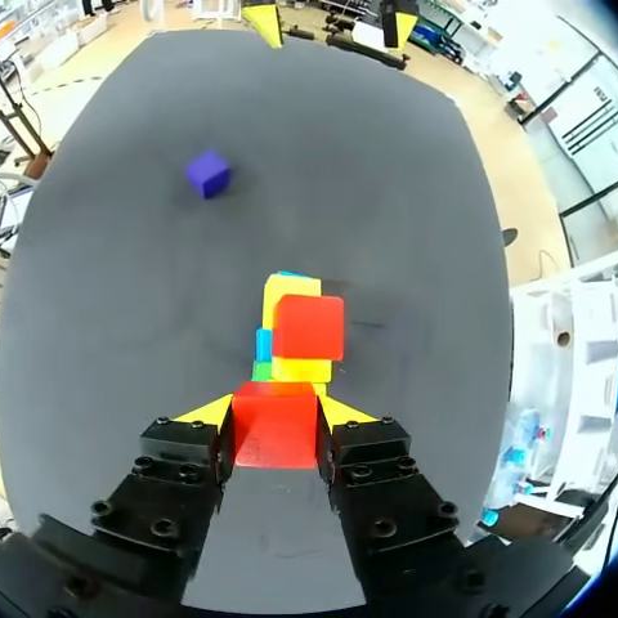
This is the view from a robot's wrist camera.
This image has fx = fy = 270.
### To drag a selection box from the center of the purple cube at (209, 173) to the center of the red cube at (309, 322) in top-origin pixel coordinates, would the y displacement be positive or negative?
positive

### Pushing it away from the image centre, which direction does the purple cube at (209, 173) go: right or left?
left

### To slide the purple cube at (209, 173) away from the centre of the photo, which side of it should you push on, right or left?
right

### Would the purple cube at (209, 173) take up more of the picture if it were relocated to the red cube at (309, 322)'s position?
yes

